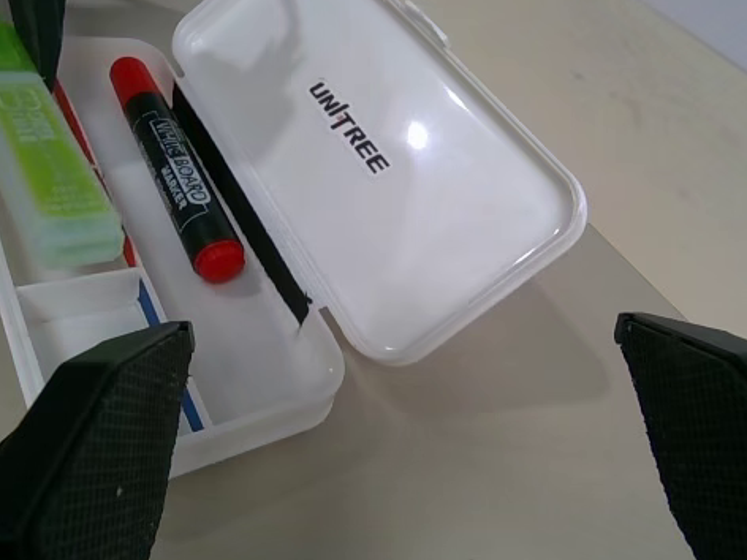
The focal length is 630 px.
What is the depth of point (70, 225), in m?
0.17
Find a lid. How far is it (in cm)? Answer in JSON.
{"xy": [404, 195], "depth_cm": 21.5}
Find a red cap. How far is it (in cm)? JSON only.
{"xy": [217, 263], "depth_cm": 22.6}
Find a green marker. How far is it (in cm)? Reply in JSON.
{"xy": [67, 219], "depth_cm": 17.5}
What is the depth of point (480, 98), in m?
0.21
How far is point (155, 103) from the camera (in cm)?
26.3
